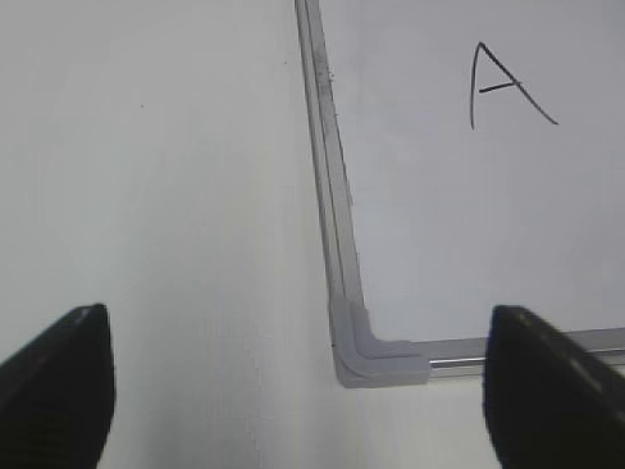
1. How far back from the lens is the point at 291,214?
41.0 centimeters.
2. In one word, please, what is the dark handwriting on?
Whiteboard
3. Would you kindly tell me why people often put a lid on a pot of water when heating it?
A lid keeps heat in, so the water boils faster.
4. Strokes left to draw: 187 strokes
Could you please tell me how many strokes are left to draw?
There are 187 strokes left to draw.
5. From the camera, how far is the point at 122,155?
44.0 centimeters.
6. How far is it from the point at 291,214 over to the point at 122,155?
13.3 centimeters.
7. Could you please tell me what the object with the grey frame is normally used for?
It is normally used for writing or drawing on with erasable markers.
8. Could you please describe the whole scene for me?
A whiteboard with a grey frame and a rounded corner piece fills the right side of the view, with a dark letter A handwritten near its top. To the left and below is a plain, pale surface. Two dark, blurry gripper fingers show at the bottom corners.
